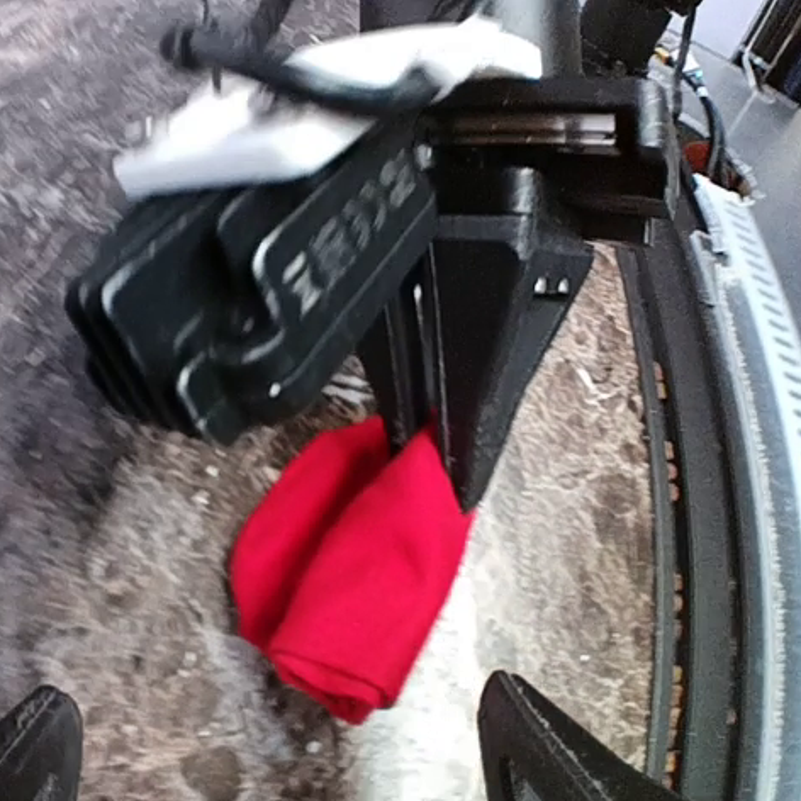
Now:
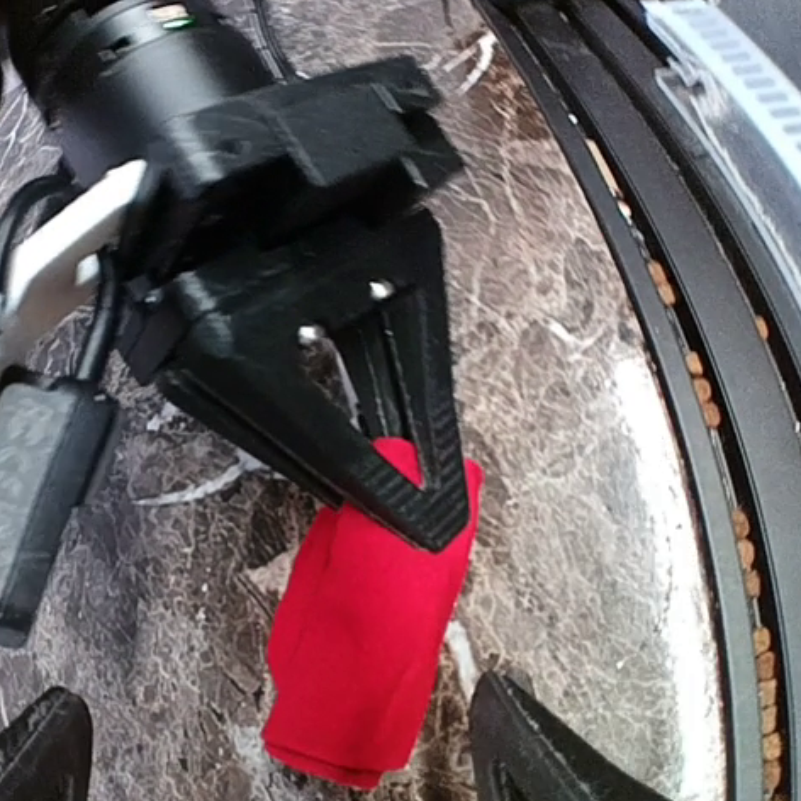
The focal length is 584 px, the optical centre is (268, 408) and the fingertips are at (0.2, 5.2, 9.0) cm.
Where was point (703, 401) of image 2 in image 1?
[669, 479]
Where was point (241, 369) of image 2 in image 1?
[519, 277]
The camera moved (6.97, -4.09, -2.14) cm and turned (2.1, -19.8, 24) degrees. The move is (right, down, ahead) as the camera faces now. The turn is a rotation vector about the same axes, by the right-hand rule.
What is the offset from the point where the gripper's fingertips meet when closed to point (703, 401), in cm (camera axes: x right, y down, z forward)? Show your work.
In image 1: (669, 479)
Lens distortion: too large to triangulate
Depth by eye ≈ 13.9 cm
Right of the camera ≈ 12.8 cm
Down from the camera ≈ -0.2 cm
From the fingertips = (right, down, depth) − fingertips = (12.8, -0.2, 13.9) − (0.2, 5.2, 9.0) = (12.6, -5.4, 4.9) cm
Is that point where the fingertips would close? no
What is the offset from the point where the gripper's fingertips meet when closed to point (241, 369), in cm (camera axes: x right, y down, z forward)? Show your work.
In image 1: (519, 277)
Lens distortion: large, but it has little effect on this depth
Without the rotation = (519, 277) rotated by (-2.1, 19.8, -24) degrees = (703, 115)
Shift in x = 703 − 241 = 462 px
Pixels from centre = 703 − 268 = 435 px
Depth = (focal length × move right − pixels from centre × move ahead) / shift = (584 × 6.97 − 435 × (-2.14)) / 462 = (4070.48 − (-930.9)) / 462 = 5001.38 / 462 = 10.8 cm
Right of the camera = (x − centre x) × depth / focal length = (241 − 268) × 10.8 / 584 = -0.5 cm
Down from the camera = (y − centre y) × depth / focal length = (369 − 408) × 10.8 / 584 = -0.7 cm
From the fingertips = (right, down, depth) − fingertips = (-0.5, -0.7, 10.8) − (0.2, 5.2, 9.0) = (-0.7, -5.9, 1.8) cm
Is that point where the fingertips would close? no
